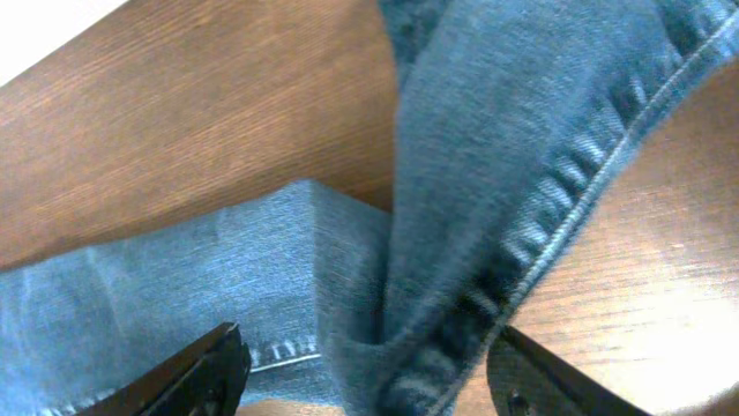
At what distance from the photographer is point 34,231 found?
276 millimetres

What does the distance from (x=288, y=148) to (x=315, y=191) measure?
2.9cm

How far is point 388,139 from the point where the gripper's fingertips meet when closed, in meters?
0.11

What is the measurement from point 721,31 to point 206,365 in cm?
19.2

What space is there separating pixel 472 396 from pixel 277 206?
138 millimetres

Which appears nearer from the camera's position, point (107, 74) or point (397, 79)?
point (397, 79)

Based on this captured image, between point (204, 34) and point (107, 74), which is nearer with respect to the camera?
point (204, 34)

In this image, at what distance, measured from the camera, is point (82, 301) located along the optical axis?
0.824 feet

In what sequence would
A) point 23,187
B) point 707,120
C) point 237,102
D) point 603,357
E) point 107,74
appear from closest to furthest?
point 707,120 < point 603,357 < point 237,102 < point 107,74 < point 23,187

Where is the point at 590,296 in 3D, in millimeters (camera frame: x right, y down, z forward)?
(97, 39, 160)

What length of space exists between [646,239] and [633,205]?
15 mm

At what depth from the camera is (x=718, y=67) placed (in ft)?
0.45

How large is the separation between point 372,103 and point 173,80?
0.404ft

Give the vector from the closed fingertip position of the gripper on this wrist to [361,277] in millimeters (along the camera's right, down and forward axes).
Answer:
(-2, -1, 82)

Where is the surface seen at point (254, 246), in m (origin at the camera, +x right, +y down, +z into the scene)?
(-0.061, 0.022, 0.204)

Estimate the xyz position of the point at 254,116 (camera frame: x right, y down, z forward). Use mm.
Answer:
(-60, -49, 203)

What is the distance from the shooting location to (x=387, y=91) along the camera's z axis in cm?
17.8

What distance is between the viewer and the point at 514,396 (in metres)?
0.08

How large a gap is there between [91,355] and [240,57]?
8.57 inches

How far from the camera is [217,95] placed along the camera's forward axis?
0.21 metres

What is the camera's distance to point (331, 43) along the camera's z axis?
0.18 metres

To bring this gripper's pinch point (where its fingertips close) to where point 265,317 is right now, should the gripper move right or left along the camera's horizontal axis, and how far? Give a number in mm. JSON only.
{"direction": "left", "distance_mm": 53}

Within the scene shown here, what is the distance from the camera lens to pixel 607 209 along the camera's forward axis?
154 mm

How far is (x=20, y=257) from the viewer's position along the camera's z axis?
285mm

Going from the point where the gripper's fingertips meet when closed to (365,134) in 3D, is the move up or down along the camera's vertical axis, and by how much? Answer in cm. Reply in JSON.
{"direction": "up", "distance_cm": 7.0}

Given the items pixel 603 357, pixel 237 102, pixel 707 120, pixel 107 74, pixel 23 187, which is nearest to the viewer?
pixel 707 120

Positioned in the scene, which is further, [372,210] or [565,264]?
[372,210]
